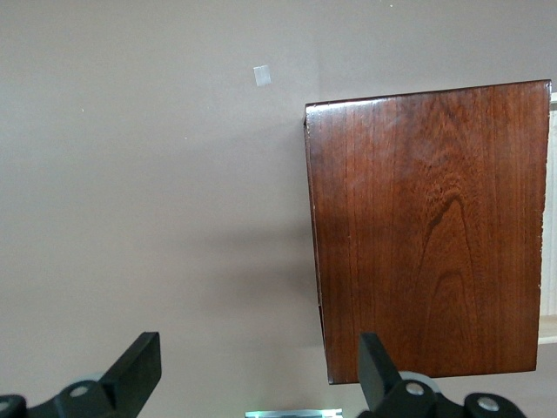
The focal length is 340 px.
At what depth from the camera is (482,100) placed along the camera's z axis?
35.4cm

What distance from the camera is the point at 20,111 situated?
57.6 cm

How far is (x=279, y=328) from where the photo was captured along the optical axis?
637 mm

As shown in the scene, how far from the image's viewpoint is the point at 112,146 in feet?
1.911

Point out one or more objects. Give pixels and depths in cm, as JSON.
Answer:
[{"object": "box", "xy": [431, 230], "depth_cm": 38.2}]

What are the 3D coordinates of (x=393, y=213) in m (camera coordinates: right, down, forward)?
(0.127, 0.001, 0.379)

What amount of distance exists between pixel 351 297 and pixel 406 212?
0.117 meters

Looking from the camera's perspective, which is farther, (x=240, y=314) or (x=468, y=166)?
(x=240, y=314)

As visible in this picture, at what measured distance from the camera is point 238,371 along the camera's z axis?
0.657 m

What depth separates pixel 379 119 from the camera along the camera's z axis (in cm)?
36.0

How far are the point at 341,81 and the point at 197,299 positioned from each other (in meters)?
0.463

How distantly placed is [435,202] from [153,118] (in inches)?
18.11

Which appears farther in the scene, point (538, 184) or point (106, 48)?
point (106, 48)

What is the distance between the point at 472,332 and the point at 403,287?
0.105m

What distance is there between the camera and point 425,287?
0.396 metres

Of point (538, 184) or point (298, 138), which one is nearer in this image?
point (538, 184)

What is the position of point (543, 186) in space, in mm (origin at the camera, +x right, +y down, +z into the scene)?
(290, -29, 369)

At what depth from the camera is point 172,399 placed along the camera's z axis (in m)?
0.675
